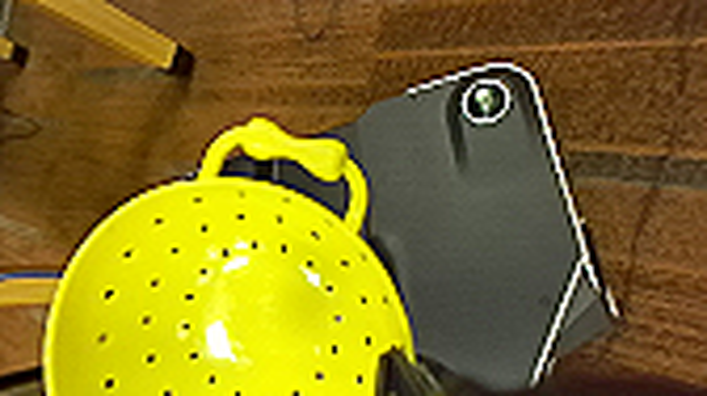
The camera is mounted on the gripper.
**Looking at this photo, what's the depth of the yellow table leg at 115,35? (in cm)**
92.8cm

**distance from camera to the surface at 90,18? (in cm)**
88.5cm

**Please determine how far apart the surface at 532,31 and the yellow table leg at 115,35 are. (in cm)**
94.2cm

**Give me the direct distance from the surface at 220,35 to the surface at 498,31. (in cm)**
75.1cm

